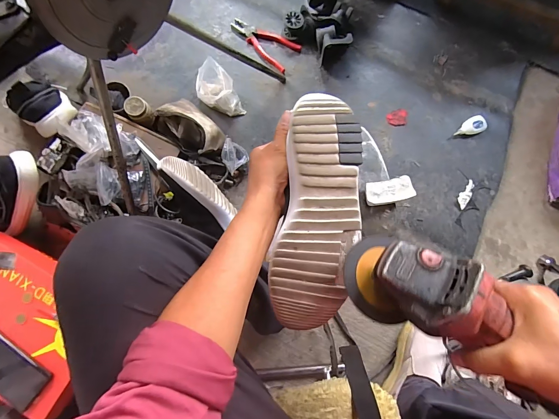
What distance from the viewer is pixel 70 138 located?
1.897 feet

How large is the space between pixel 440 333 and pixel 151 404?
0.244 metres

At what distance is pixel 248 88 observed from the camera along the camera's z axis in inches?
29.63

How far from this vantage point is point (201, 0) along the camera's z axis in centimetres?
77.7

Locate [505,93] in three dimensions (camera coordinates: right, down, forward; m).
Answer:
(0.585, -0.300, 0.780)

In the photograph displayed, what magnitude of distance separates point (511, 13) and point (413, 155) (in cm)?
43.9

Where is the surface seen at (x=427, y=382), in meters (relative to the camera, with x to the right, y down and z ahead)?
(0.280, 0.328, 0.570)

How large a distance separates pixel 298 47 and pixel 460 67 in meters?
0.426

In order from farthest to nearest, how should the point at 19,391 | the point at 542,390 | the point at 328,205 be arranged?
1. the point at 19,391
2. the point at 328,205
3. the point at 542,390

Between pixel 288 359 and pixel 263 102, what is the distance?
0.604 m

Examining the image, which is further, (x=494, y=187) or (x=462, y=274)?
(x=494, y=187)

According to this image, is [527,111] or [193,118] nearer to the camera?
[193,118]

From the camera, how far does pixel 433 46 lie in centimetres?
79.0

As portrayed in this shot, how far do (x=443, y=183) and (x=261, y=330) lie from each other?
0.567 metres

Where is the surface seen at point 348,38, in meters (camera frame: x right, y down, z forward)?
(0.161, -0.399, 0.705)

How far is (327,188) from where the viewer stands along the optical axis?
0.349 meters

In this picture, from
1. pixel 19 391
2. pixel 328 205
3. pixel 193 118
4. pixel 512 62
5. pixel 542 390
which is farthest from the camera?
pixel 512 62

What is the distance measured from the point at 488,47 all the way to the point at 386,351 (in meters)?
0.807

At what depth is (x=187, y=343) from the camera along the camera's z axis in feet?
0.843

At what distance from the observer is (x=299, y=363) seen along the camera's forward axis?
0.670m

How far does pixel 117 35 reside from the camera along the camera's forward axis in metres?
0.355

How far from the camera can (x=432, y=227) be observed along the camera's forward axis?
736 millimetres

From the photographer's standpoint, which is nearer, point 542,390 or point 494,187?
point 542,390
